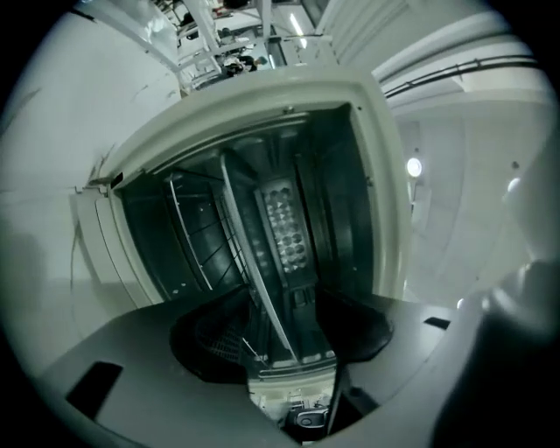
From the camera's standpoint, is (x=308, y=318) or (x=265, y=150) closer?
(x=265, y=150)

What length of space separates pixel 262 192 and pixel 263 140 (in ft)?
0.670

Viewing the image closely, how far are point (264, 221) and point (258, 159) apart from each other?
0.595 ft

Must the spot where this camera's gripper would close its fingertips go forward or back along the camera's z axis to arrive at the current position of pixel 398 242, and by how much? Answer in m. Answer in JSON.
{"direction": "back", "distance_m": 0.029}

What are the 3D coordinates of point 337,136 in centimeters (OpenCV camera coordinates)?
(4.5, -7.1, 9.2)

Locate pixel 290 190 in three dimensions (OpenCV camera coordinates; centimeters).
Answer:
(1.9, -7.7, 30.3)

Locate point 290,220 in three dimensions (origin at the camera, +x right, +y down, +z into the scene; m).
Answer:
(0.020, -0.006, 0.318)

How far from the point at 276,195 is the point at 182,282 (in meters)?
0.246

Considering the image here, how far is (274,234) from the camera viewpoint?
0.322 meters

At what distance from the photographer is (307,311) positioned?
0.264 meters

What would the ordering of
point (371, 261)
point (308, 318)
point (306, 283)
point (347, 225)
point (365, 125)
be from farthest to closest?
1. point (306, 283)
2. point (308, 318)
3. point (347, 225)
4. point (371, 261)
5. point (365, 125)

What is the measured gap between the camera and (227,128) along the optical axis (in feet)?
0.222

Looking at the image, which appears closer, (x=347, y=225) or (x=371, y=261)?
(x=371, y=261)

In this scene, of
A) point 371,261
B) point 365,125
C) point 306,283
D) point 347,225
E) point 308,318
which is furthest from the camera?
point 306,283

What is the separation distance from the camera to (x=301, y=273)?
1.147ft

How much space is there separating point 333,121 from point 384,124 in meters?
0.036

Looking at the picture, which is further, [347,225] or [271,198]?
[271,198]

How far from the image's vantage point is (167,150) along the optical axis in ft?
0.212

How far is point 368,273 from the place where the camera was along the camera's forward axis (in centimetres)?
10.3

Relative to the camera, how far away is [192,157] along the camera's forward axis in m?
0.086

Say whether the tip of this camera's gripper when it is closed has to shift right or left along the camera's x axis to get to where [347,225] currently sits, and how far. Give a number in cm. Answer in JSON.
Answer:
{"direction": "right", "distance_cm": 5.5}

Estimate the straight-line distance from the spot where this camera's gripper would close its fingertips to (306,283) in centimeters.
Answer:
26.8

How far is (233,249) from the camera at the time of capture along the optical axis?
30.6 centimetres

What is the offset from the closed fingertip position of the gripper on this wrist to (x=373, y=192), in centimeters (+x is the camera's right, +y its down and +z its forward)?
(5.5, -7.5, -3.0)

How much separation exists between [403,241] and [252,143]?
0.469 feet

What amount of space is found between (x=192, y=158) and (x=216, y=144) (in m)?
0.026

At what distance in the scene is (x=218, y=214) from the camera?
278 mm
